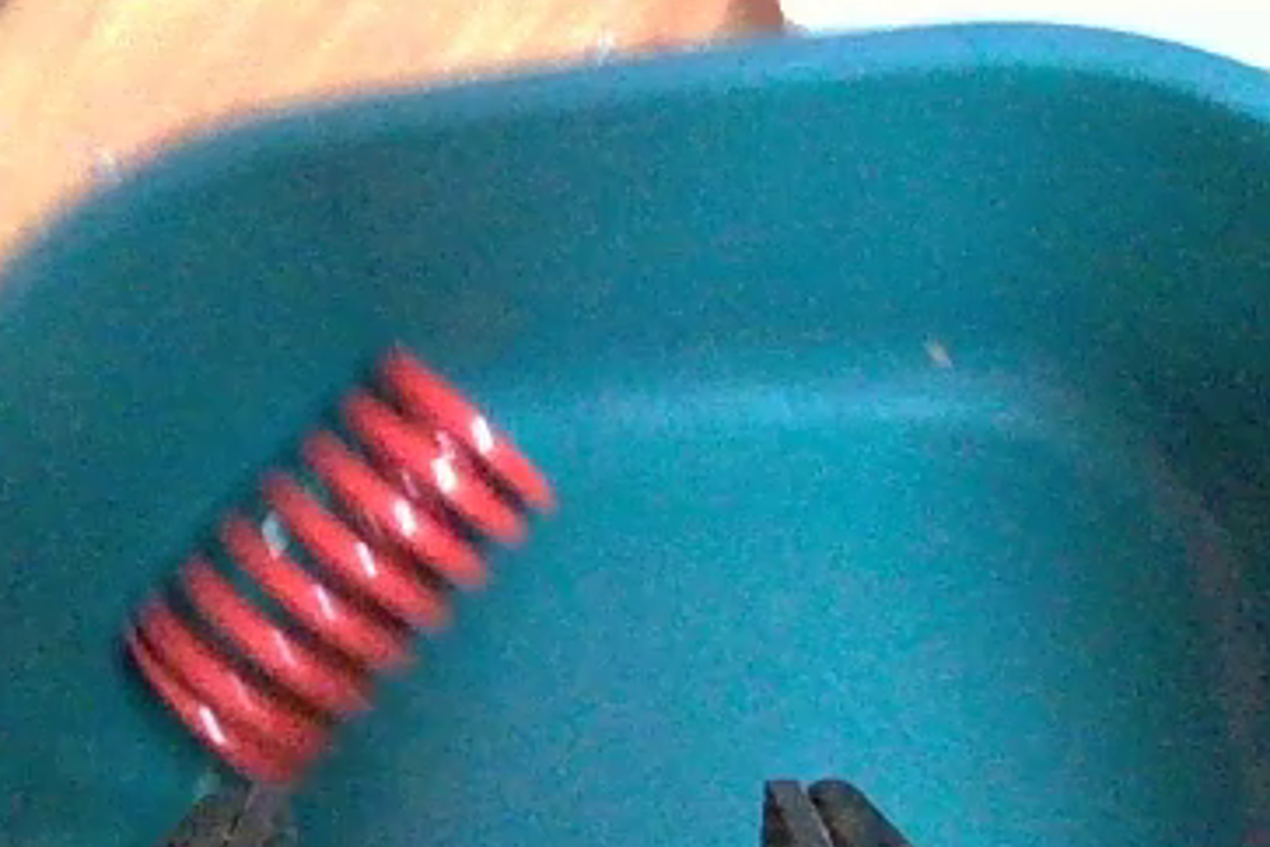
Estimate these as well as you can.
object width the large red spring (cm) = 2.7
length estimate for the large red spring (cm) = 5.2
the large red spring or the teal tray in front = teal tray
